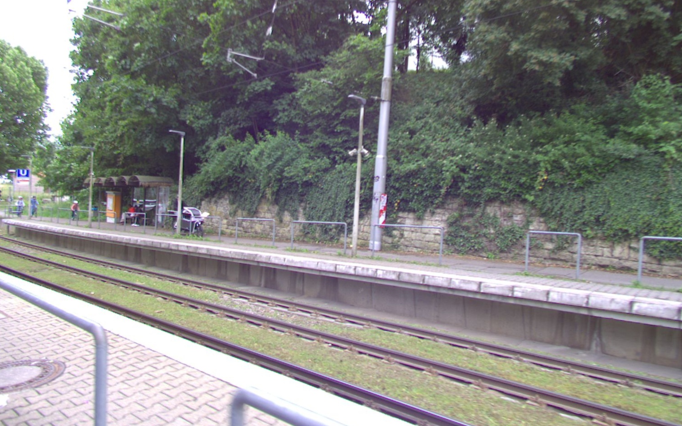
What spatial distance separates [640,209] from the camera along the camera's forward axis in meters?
10.1

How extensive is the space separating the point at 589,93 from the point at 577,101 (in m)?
0.46

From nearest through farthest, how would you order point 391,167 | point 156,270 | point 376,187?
point 376,187
point 391,167
point 156,270

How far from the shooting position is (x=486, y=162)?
1240 centimetres

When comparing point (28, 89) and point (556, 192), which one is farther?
point (28, 89)

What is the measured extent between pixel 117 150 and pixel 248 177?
12.2 m

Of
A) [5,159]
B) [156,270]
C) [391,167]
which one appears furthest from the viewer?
[5,159]

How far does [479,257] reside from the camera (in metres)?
12.4

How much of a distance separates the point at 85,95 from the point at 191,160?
40.6 ft

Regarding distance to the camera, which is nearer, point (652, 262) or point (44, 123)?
point (652, 262)

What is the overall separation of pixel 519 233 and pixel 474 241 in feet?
4.04

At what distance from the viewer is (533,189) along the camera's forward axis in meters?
11.6

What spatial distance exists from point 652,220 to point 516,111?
4676 mm

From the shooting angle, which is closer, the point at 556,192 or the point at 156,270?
the point at 556,192

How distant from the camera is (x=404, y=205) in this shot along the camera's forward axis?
13991 mm

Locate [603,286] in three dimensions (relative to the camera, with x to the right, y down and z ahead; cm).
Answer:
(480, 130, 855)

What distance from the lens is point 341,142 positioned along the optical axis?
1602 centimetres

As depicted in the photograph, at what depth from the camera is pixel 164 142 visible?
22451 millimetres

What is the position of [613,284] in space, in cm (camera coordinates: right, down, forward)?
(509, 130, 873)

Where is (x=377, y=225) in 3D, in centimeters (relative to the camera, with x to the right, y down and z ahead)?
(108, 35, 1344)

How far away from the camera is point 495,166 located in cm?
1223

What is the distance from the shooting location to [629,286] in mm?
8543

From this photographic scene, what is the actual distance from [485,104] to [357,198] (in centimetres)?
488
